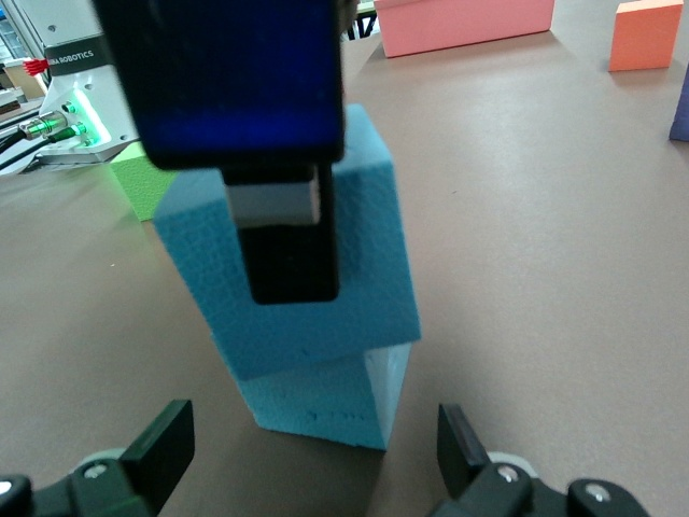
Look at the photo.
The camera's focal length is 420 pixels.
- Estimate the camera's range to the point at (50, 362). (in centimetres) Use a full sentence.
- The point at (50, 362) appears at a camera distance of 25.4 cm.
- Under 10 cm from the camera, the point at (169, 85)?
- Yes.
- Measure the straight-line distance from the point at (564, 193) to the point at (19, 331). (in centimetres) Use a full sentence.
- distance from the point at (564, 193) to the point at (19, 331) is roughly 39.8 cm
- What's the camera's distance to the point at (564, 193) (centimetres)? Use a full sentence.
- From the viewpoint of this photo, the point at (564, 193) is 29.9 cm away.
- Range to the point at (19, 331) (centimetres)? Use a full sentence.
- Measured from the camera, the point at (19, 331) is 28.8 cm away.
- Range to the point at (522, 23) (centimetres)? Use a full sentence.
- The point at (522, 23) appears at a camera distance of 75.5 cm.
